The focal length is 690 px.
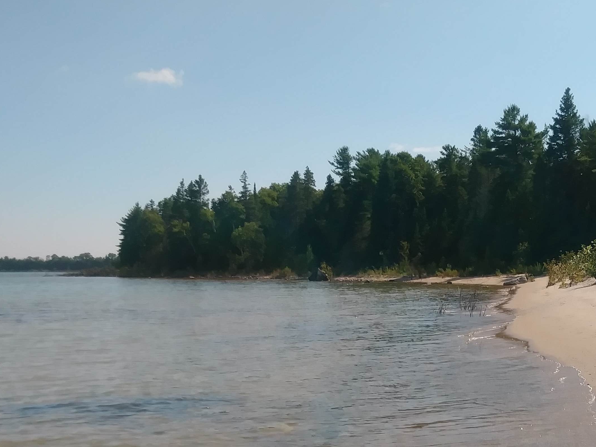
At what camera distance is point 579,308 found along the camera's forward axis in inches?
740

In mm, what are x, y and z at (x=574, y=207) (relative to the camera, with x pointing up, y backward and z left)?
(1333, -56163, -23493)

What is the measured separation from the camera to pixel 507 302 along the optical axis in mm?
28881

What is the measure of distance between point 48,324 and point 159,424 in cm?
1877

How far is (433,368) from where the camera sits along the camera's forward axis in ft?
41.1

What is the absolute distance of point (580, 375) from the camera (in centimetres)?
1039

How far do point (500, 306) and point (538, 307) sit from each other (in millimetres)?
4846

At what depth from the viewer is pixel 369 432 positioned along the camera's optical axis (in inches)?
317

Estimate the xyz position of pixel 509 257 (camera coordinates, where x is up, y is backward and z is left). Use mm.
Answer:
(-3062, -60091, -19060)

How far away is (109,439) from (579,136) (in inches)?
2335

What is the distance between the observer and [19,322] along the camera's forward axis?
27.5 m

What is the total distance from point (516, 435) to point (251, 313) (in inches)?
938

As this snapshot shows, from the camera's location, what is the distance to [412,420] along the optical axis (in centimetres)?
849

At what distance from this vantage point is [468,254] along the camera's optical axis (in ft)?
213

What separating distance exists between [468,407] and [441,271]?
5629cm

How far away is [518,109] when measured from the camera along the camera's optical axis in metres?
69.1

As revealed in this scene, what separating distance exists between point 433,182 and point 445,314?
52237 millimetres

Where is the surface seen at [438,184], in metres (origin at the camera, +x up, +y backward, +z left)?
(4.24, -74.67, -15.58)

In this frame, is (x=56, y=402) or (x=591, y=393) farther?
(x=56, y=402)
